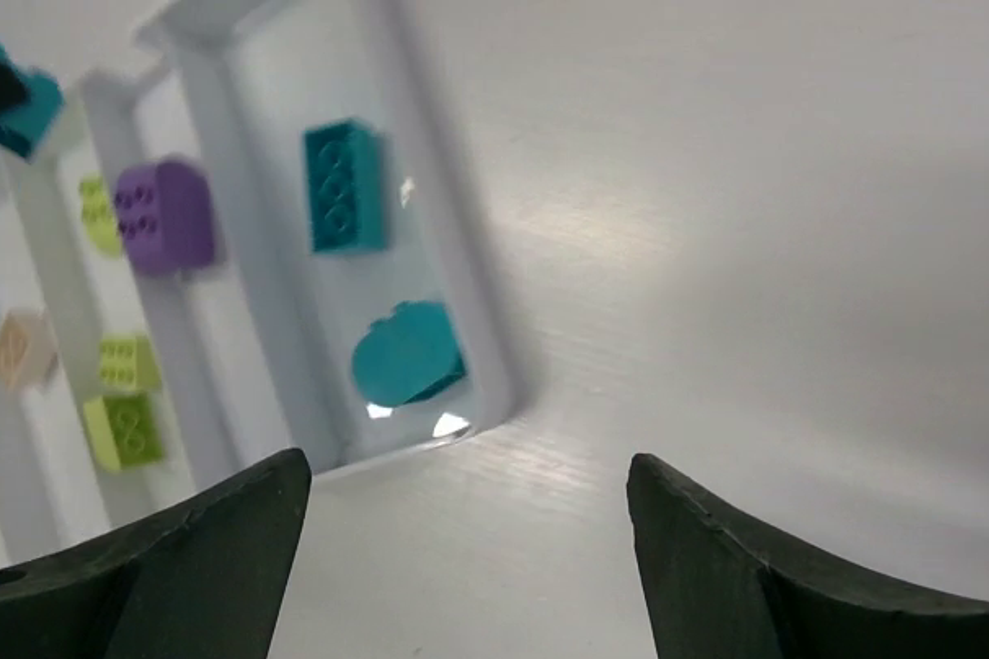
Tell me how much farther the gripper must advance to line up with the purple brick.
0.218 m

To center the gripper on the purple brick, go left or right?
Left

